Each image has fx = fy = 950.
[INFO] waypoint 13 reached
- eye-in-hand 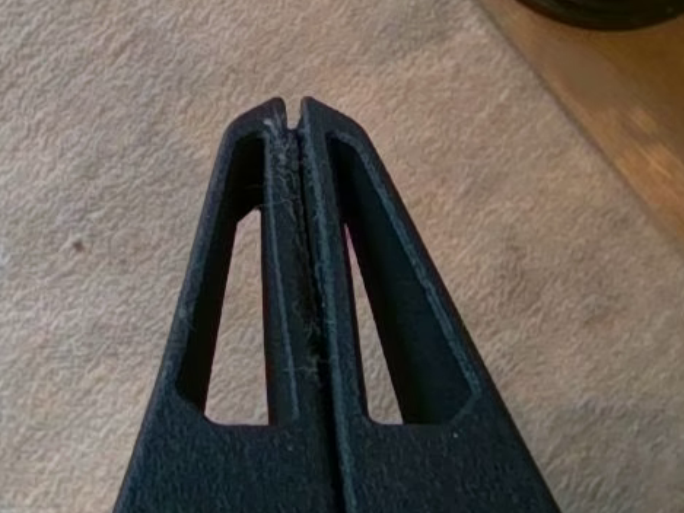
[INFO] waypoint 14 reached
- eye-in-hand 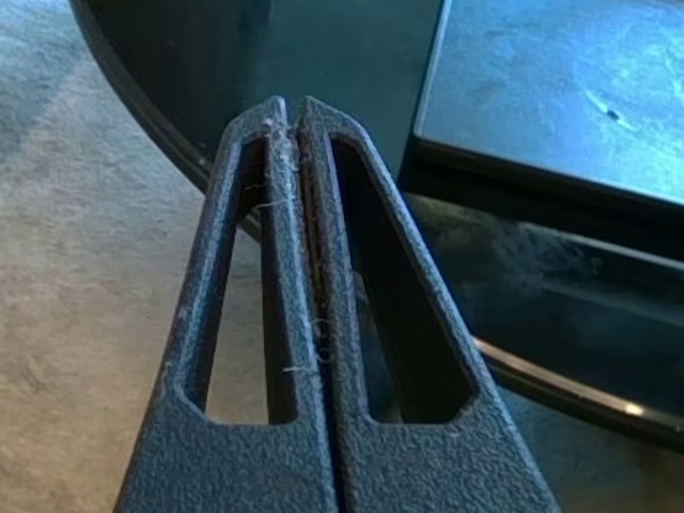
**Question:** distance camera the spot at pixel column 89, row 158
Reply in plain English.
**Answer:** Its depth is about 109.0 cm.

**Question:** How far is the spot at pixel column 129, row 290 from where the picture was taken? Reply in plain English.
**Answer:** Around 98.1 cm.

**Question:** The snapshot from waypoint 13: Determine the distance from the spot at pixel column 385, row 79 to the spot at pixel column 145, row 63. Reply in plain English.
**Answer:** approx 17.4 cm

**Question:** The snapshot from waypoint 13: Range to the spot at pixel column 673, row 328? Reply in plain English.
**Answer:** 71.8 cm.

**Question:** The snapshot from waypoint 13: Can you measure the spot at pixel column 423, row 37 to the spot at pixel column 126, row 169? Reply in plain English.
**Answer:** approx 23.7 cm

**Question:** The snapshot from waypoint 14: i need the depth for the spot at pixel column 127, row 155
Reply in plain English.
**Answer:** That's 110.1 cm.

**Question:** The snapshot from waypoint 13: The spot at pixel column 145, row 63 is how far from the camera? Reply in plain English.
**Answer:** Its depth is about 66.4 cm.

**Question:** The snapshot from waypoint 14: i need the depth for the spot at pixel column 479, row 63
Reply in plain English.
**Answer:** Looks like 58.7 cm.

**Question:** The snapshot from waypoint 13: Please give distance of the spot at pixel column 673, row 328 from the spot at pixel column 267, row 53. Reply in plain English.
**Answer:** Just about 34.9 cm.

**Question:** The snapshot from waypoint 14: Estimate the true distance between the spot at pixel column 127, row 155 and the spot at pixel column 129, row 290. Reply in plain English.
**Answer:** My estimate is 19.9 cm.

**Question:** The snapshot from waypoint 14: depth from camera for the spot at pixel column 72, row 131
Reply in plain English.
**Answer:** Depth: 111.3 cm.

